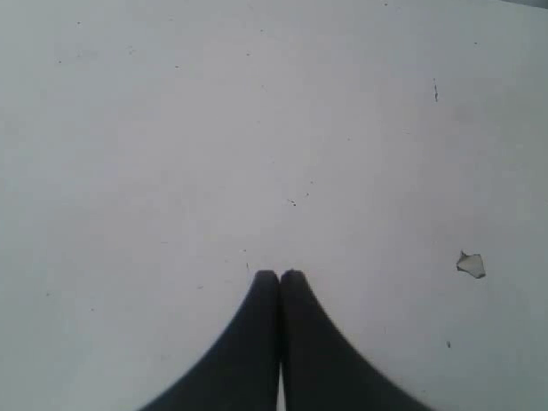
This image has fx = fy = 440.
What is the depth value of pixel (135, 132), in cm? 37.0cm.
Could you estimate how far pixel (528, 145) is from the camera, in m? 0.410m.
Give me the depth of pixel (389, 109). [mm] 423mm.
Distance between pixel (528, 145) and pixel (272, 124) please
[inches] 9.4in.
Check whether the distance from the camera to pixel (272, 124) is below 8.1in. Nope.
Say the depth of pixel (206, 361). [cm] 7.6cm.
